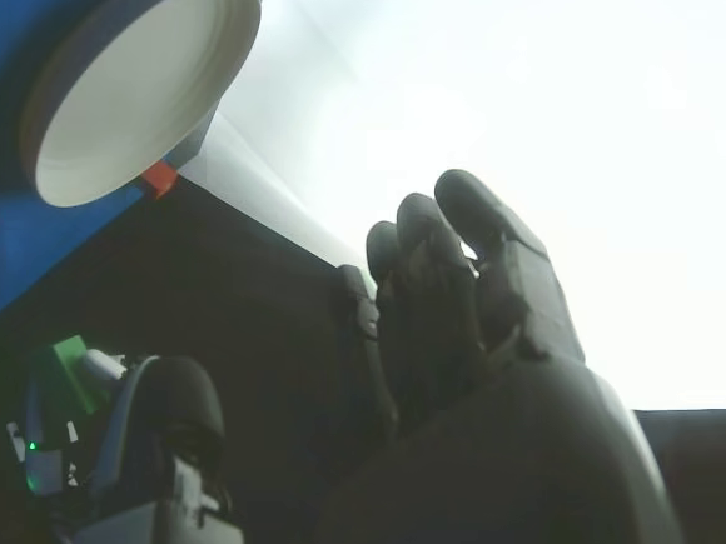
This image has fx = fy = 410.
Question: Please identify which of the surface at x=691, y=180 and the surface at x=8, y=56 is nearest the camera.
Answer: the surface at x=8, y=56

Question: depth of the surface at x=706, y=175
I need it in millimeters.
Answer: 447 millimetres

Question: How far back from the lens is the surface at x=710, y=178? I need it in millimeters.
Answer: 448 millimetres

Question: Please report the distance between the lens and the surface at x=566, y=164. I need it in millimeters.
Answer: 490 millimetres

